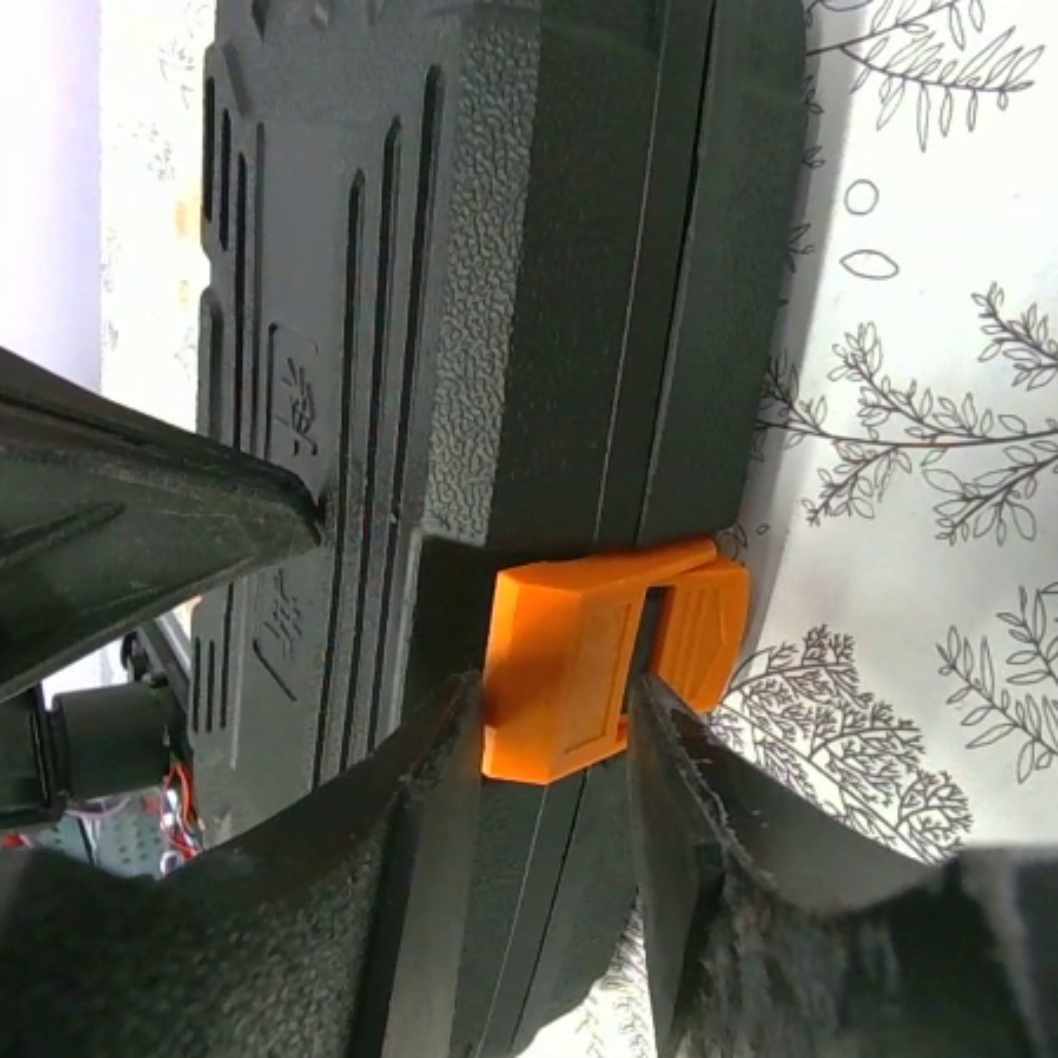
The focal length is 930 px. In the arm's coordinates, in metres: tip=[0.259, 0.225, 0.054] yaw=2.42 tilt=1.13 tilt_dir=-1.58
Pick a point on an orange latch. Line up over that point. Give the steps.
Orange latch: pixel (590, 623)
Spot straight below the gripper: (555, 691)
Offset right in the picture ≈ 0.004 m
Offset up in the picture ≈ 0.012 m
Picture right, in the arm's axes = (cos(yaw), sin(yaw)) = (cos(2.42), sin(2.42)) = (-0.751, 0.661)
Picture up, in the arm's axes = (-sin(yaw), cos(yaw)) = (-0.661, -0.751)
Move = offset right * picture right + offset up * picture up = 0.004 * (-0.751, 0.661) + 0.012 * (-0.661, -0.751) = (-0.011, -0.006) m
Goal = tip + move = (0.259, 0.225) + (-0.011, -0.006) = (0.248, 0.219) m
Distance to move = sqrt((-0.011)^2 + (-0.006)^2) = 0.013 m
Lined up before the move (within 0.02 m)? 0.013 < 0.02, so yes
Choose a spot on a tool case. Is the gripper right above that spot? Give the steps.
Tool case: pixel (496, 222)
Spot straight below the gripper: (555, 691)
Offset right in the picture ≈ 0.005 m, ignoring height (the point only appears left of the landing spot because of the viewpoint)
Offset up in the picture ≈ 0.070 m
Picture right, in the arm's axes = (cos(yaw), sin(yaw)) = (cos(2.42), sin(2.42)) = (-0.751, 0.661)
Picture up, in the arm's axes = (-sin(yaw), cos(yaw)) = (-0.661, -0.751)
Move = offset right * picture right + offset up * picture up = 0.005 * (-0.751, 0.661) + 0.070 * (-0.661, -0.751) = (-0.050, -0.049) m
Goal = tip + move = (0.259, 0.225) + (-0.050, -0.049) = (0.209, 0.176) m
Distance to move = sqrt((-0.050)^2 + (-0.049)^2) = 0.070 m
Lined up (within 0.02 m)? 0.070 >= 0.02, so no
